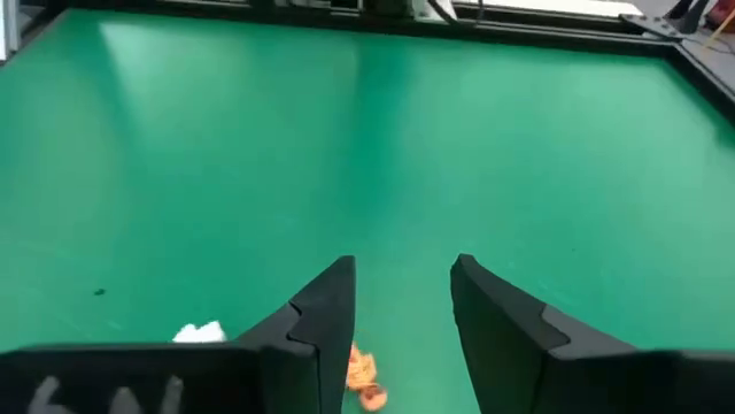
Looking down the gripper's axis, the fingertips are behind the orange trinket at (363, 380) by five centimetres.
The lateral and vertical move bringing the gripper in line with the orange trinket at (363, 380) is one centimetre to the left and nine centimetres down.
